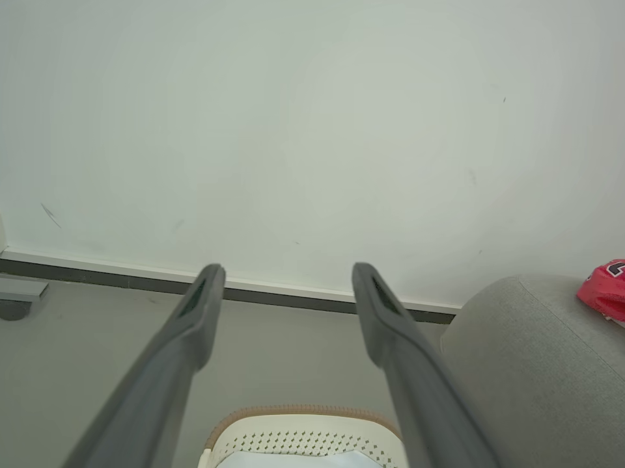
What depth would a depth sensor at the camera report for the spot at (32,345), in millimetres? 529 mm.
What's the distance to the spot at (535,67) from the camera position, in millimetres? 651 mm.
Depth to the spot at (27,104), please. (in millimetres) 514 mm.
